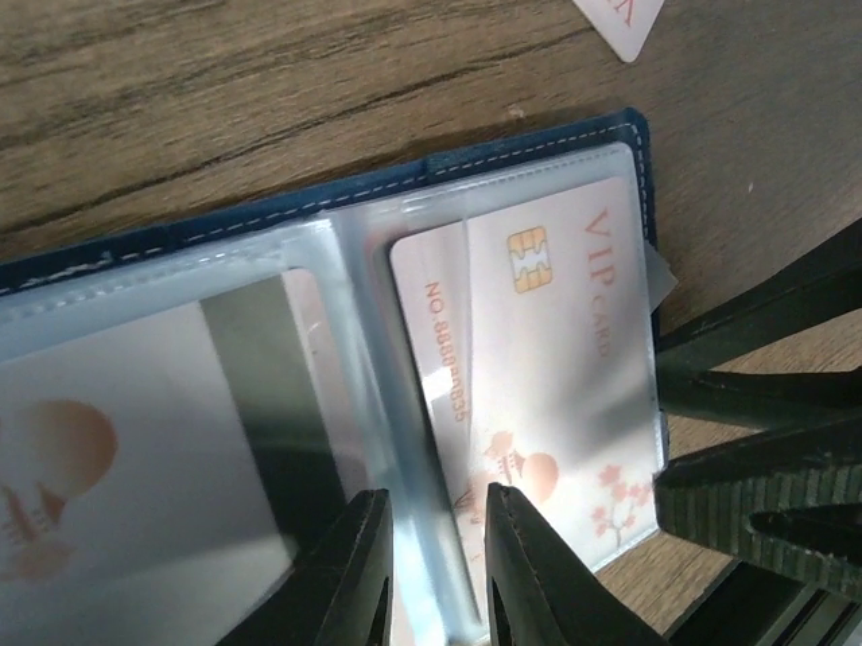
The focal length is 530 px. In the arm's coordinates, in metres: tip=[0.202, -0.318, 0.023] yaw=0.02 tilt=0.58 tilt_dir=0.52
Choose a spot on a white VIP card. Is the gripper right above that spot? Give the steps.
White VIP card: at (563, 427)
Where the gripper would land: (422, 503)
Offset right in the picture ≈ 0.033 m
Offset up in the picture ≈ 0.010 m
Picture right, in the arm's axes = (cos(yaw), sin(yaw)) = (cos(0.02), sin(0.02)) = (1.000, 0.020)
Picture up, in the arm's axes = (-sin(yaw), cos(yaw)) = (-0.020, 1.000)
Move = offset right * picture right + offset up * picture up = 0.033 * (1.000, 0.020) + 0.010 * (-0.020, 1.000) = (0.033, 0.011) m
New position = tip + move = (0.202, -0.318) + (0.033, 0.011) = (0.235, -0.307) m
Distance to move = sqrt(0.033^2 + 0.011^2) = 0.035 m
Lined up (within 0.02 m)? 0.035 >= 0.02, so no
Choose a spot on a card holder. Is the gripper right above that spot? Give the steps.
Card holder: at (244, 330)
Where the gripper would land: (422, 503)
Offset right in the picture ≈ -0.029 m
Offset up in the picture ≈ 0.037 m
Picture right, in the arm's axes = (cos(yaw), sin(yaw)) = (cos(0.02), sin(0.02)) = (1.000, 0.020)
Picture up, in the arm's axes = (-sin(yaw), cos(yaw)) = (-0.020, 1.000)
Move = offset right * picture right + offset up * picture up = -0.029 * (1.000, 0.020) + 0.037 * (-0.020, 1.000) = (-0.030, 0.036) m
New position = tip + move = (0.202, -0.318) + (-0.030, 0.036) = (0.172, -0.282) m
Distance to move = sqrt((-0.030)^2 + 0.036^2) = 0.047 m
Lined up (within 0.02 m)? 0.047 >= 0.02, so no
